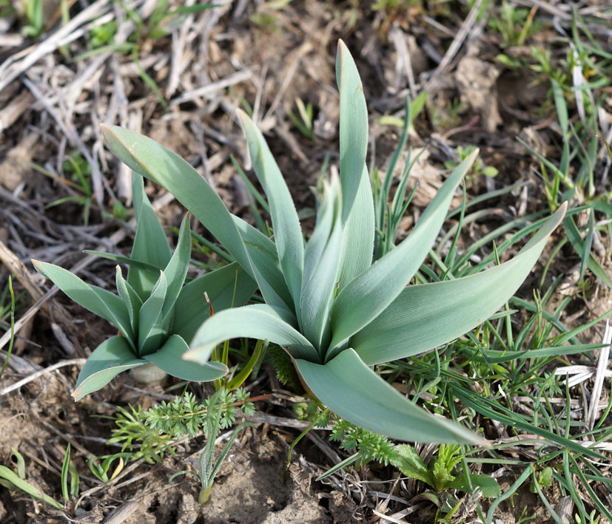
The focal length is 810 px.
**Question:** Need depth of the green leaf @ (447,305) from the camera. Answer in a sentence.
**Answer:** The green leaf @ (447,305) sits about 37.3cm away.

